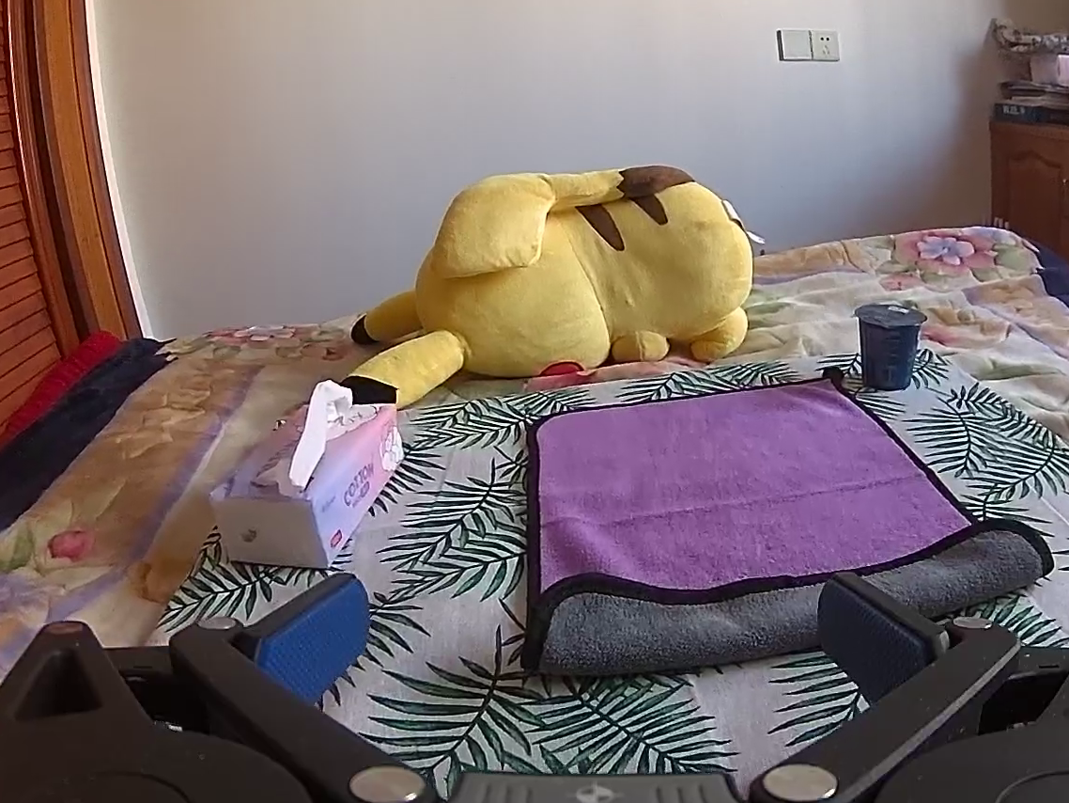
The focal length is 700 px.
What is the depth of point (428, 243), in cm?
168.6
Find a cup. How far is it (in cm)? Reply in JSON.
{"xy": [886, 328], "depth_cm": 57.1}
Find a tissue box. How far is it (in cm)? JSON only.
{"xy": [271, 519], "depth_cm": 40.9}
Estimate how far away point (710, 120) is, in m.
1.618
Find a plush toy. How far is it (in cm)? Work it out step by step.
Location: (542, 268)
Opposite edges: (534, 174), (561, 362)
Apparent size = sqrt((561 - 534)^2 + (362 - 174)^2) = 190 px
True size: about 20.8 cm
Distance = focal length * true size / apparent size = 700 * 20.8 / 190 = 76.6 cm
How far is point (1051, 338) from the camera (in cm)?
72.0
